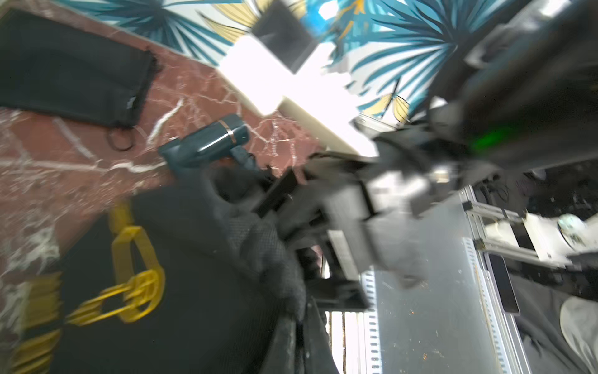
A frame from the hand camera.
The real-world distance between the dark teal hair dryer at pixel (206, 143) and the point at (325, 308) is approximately 14.0 inches.
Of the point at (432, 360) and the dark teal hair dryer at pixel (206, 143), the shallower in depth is the dark teal hair dryer at pixel (206, 143).
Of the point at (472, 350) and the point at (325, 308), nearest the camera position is the point at (325, 308).
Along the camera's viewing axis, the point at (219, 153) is 16.0 inches out.
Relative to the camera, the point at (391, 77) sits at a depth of 23.5 inches.
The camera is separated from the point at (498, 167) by 4.3 inches.
